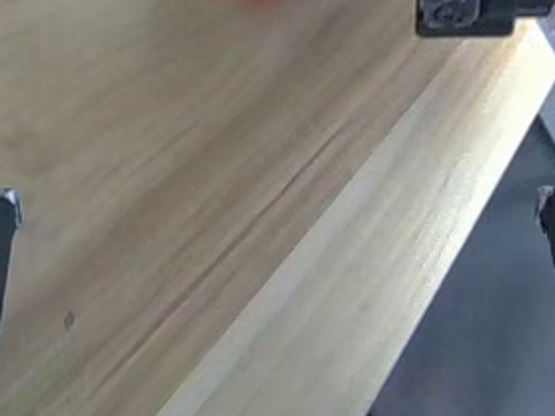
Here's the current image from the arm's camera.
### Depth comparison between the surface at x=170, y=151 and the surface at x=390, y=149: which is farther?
The surface at x=390, y=149.

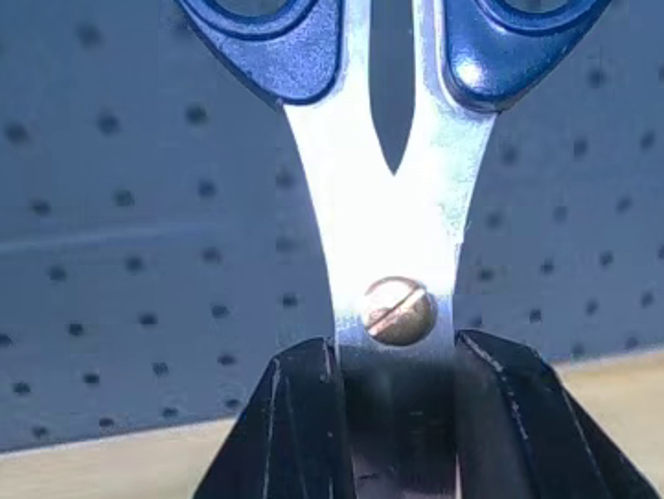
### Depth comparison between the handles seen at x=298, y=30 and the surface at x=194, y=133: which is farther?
The surface at x=194, y=133.

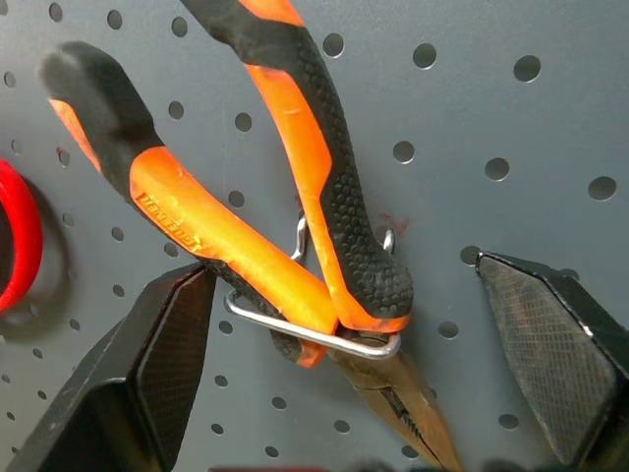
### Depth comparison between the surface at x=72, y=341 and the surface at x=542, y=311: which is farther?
The surface at x=72, y=341.

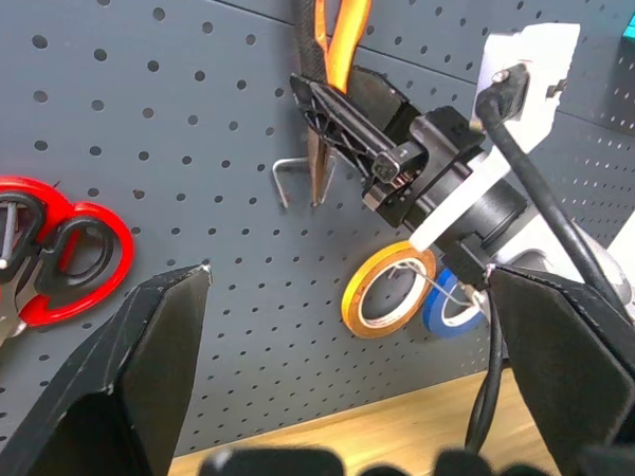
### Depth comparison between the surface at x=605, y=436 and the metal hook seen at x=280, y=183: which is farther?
The metal hook seen at x=280, y=183.

